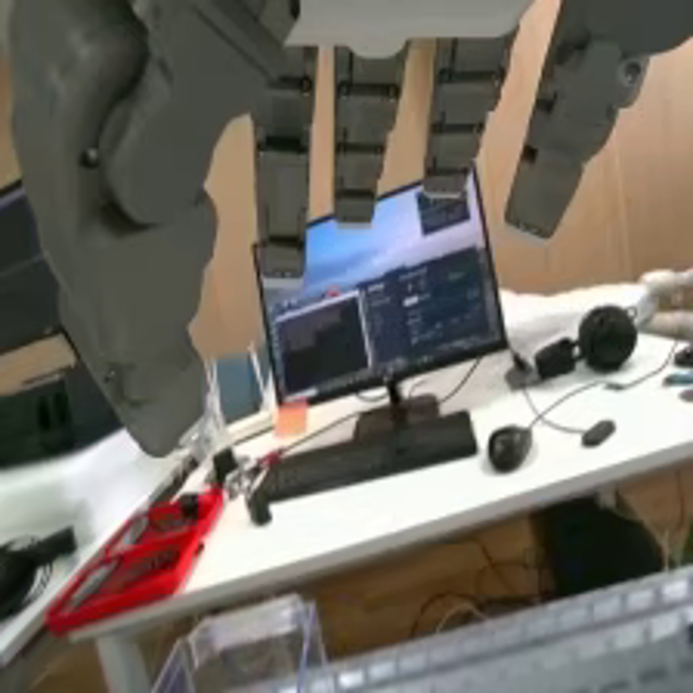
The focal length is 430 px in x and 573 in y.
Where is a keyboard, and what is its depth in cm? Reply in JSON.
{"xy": [437, 440], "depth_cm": 79.2}
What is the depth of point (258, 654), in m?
0.306
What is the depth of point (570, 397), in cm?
82.8
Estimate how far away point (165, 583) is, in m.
0.621
